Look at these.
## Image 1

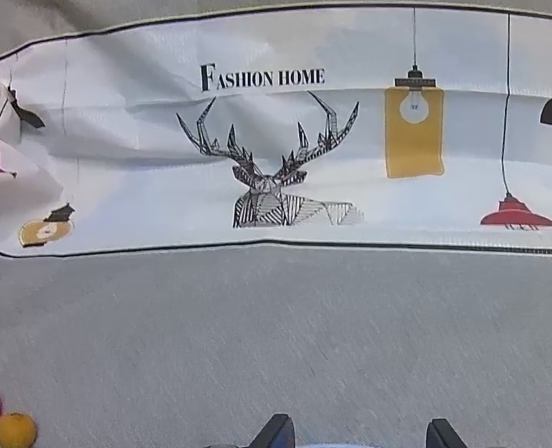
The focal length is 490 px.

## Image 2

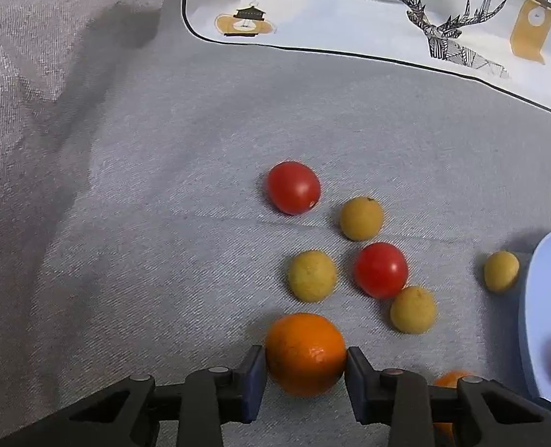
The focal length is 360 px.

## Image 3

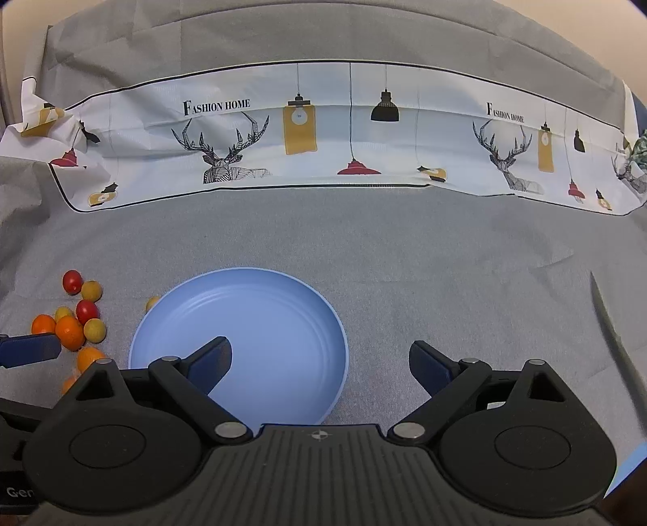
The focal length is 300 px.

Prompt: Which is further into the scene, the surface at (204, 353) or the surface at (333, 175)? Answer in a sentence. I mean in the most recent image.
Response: Depth comparison of the surface at (204, 353) and the surface at (333, 175): the farther is the surface at (333, 175).

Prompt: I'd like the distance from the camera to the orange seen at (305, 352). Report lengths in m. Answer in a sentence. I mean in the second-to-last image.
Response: The orange seen at (305, 352) appears at a camera distance of 0.134 m.

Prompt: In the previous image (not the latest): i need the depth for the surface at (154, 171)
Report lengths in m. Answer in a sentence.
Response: The camera sees the surface at (154, 171) at a depth of 0.230 m.

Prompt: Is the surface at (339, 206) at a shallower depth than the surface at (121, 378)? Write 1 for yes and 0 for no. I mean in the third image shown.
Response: 0

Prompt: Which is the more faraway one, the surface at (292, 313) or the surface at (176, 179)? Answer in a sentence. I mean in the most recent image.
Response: Out of the surface at (292, 313) and the surface at (176, 179), the one further from the camera is the surface at (176, 179).

